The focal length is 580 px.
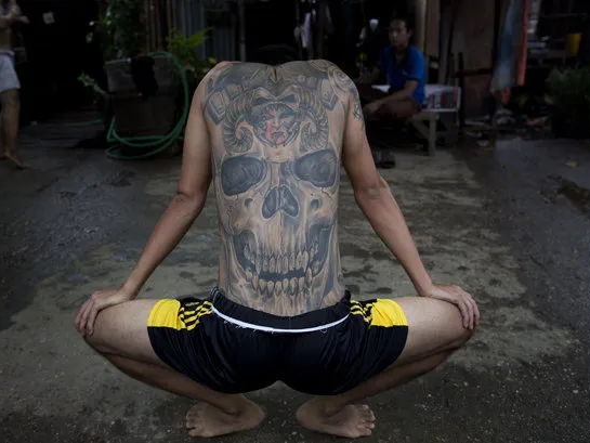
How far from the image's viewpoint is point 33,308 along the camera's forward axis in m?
3.13

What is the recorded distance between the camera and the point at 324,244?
72.4 inches

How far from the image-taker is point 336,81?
199cm

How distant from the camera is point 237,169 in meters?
1.83

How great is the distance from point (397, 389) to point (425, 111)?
16.8 feet

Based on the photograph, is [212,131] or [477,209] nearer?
[212,131]

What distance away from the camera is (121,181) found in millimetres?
5873

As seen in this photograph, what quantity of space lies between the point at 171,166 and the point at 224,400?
4.75 metres

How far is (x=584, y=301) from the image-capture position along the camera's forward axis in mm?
3221

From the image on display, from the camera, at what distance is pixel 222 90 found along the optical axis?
195 cm

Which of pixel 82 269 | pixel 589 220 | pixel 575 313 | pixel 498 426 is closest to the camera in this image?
pixel 498 426

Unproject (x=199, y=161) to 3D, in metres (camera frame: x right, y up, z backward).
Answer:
(-0.33, 0.21, -2.00)

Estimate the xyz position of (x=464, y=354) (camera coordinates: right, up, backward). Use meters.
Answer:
(0.77, -0.61, -2.67)

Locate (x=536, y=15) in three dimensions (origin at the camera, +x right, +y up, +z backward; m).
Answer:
(4.35, 3.71, -10.63)

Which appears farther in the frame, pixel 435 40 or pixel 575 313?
pixel 435 40

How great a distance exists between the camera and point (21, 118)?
31.7 ft

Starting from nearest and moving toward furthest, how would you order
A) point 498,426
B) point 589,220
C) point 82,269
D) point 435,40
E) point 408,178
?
point 498,426
point 82,269
point 589,220
point 408,178
point 435,40

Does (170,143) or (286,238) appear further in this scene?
(170,143)

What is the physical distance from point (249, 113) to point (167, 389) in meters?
0.97

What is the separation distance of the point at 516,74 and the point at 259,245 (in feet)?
22.8

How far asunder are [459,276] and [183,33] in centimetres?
604

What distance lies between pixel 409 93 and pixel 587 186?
2.18m

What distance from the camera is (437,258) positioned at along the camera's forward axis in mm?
3817
